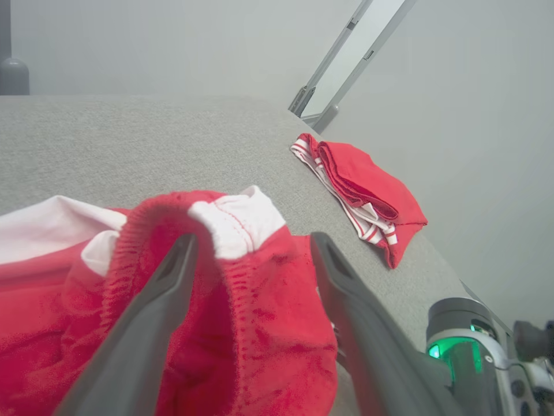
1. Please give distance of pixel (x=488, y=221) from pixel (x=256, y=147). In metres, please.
Looks like 0.844 m.
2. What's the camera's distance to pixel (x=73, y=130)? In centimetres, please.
Estimated at 20.6 cm.
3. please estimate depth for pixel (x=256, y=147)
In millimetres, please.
Maybe 334 mm.
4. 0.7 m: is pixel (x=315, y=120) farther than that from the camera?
yep
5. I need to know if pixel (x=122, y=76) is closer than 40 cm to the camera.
nope
